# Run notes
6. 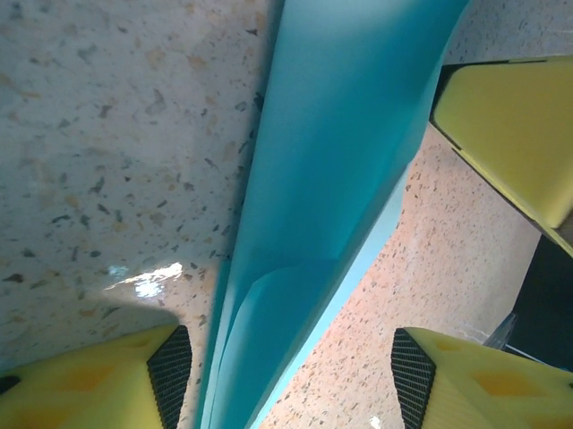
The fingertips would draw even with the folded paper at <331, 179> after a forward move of 3.6 cm.
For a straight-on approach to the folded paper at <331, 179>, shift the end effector 1.2 cm to the right and 3.2 cm up.
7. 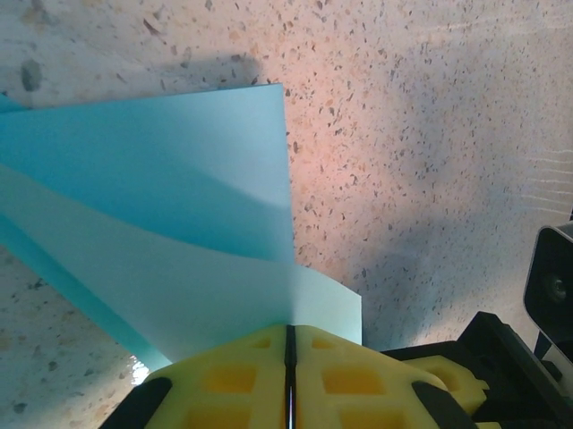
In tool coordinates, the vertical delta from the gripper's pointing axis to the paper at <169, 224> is 3.1 cm up.
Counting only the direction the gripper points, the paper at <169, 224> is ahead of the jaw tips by 0.8 cm.
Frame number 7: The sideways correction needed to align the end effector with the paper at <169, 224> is 3.0 cm to the left.
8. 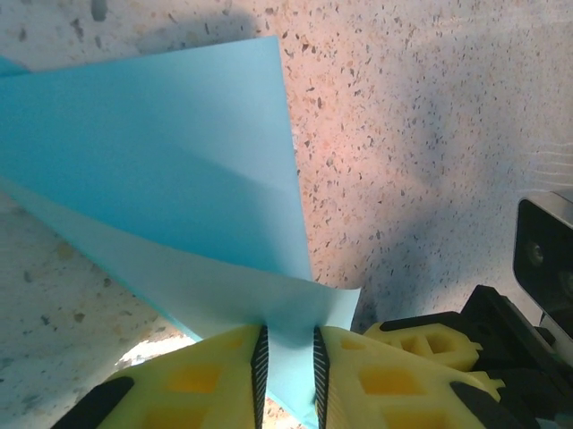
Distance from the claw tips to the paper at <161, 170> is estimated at 5.5 cm.
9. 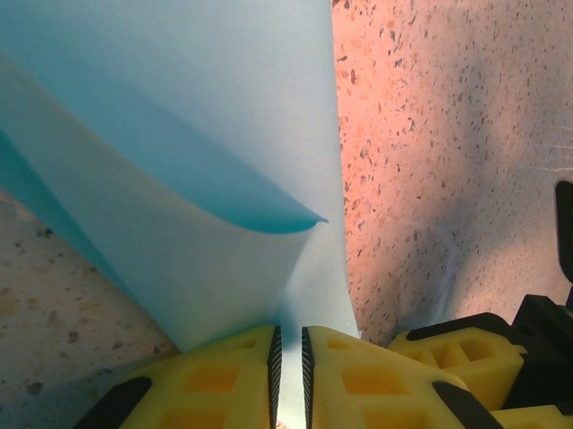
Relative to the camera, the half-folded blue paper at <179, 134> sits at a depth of 6.5 cm.
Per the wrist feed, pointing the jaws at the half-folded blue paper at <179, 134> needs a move up.
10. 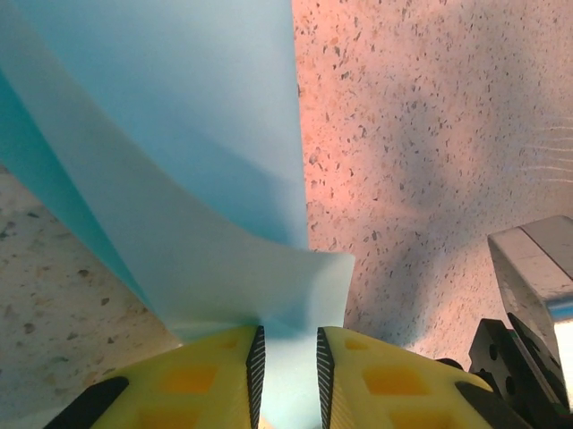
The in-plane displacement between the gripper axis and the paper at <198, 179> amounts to 2.1 cm to the left and 4.5 cm up.
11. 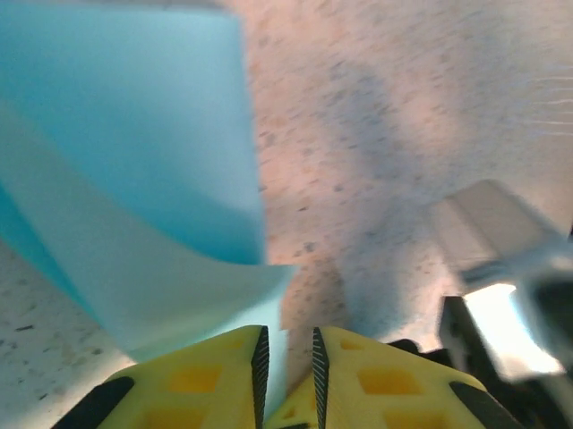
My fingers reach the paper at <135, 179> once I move 3.9 cm to the left, 4.1 cm up and 1.2 cm forward.
